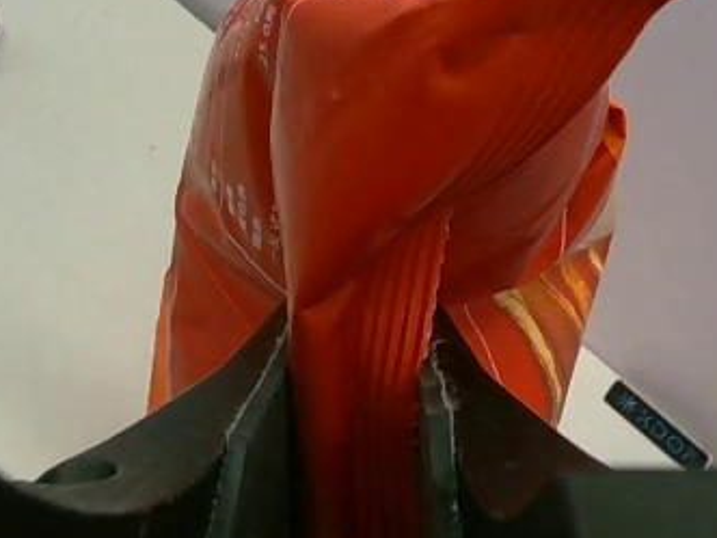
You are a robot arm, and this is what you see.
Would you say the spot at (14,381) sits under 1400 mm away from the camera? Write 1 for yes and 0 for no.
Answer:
1
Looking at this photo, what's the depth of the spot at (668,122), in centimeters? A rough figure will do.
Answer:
I'd say 66 cm.
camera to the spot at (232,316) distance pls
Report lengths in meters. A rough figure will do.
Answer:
About 0.16 m.
